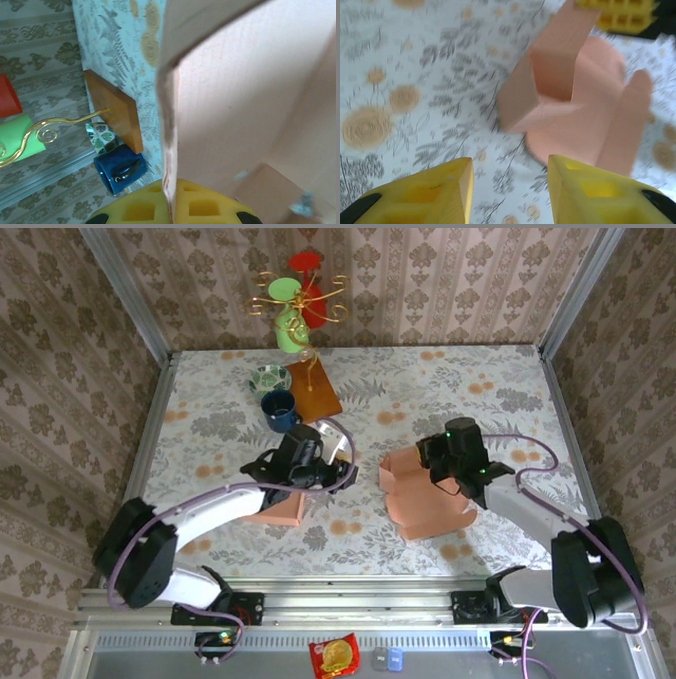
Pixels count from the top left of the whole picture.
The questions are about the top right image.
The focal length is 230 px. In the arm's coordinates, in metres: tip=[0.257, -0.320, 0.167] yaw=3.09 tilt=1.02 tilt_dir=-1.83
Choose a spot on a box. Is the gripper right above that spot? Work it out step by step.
Box: at (575, 119)
Where the gripper would land: (463, 196)
Gap right in the image ~ 0.132 m
Gap up in the image ~ 0.089 m
Image right, in the arm's axes = (cos(yaw), sin(yaw)) = (cos(3.09), sin(3.09)) = (-0.999, 0.052)
Image up, in the arm's axes = (-sin(yaw), cos(yaw)) = (-0.052, -0.999)
Move = gap right * image right + gap up * image up = 0.132 * (-0.999, 0.052) + 0.089 * (-0.052, -0.999) = (-0.136, -0.082) m
Goal = tip + move = (0.257, -0.320) + (-0.136, -0.082) = (0.121, -0.402) m
Length of the move = sqrt((-0.136)**2 + (-0.082)**2) = 0.159 m
Lined up (within 0.02 m)? 0.159 >= 0.02, so no
